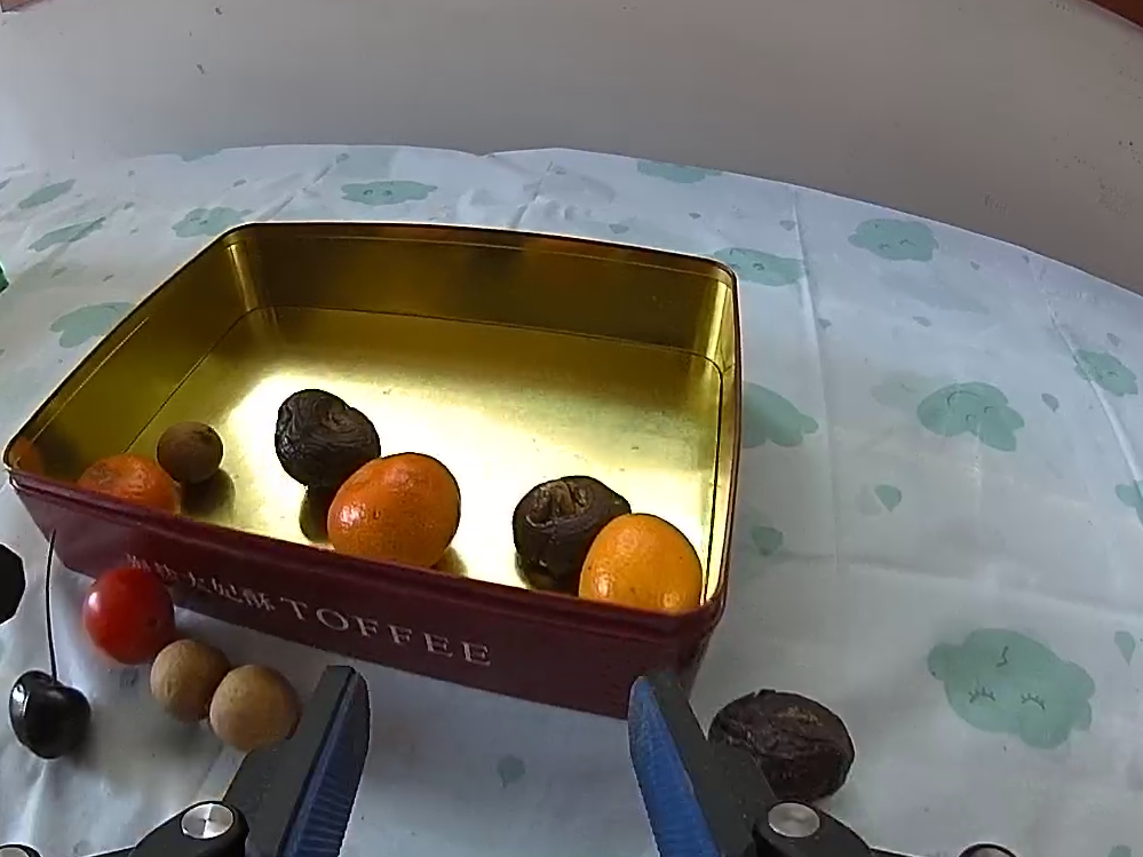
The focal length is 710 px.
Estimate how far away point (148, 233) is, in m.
0.436
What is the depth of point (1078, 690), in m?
0.176
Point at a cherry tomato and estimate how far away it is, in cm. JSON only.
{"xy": [129, 619], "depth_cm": 19.0}
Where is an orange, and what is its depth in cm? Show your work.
Location: (396, 506)
Endpoints: (335, 495), (459, 517)
Size in the image = √((459 − 335)² + (517 − 495)²) = 126 px
Actual size ≈ 3.8 cm
Distance from the camera = focal length × actual size / size in the image = 710 × 3.8 / 126 = 21.4 cm
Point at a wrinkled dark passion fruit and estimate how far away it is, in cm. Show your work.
Location: (561, 516)
Endpoints: (525, 570), (595, 479)
Size in the image = √((595 − 525)² + (570 − 479)²) = 115 px
Actual size ≈ 3.6 cm
Distance from the camera = focal length × actual size / size in the image = 710 × 3.6 / 115 = 22.2 cm
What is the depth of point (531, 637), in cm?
16.7
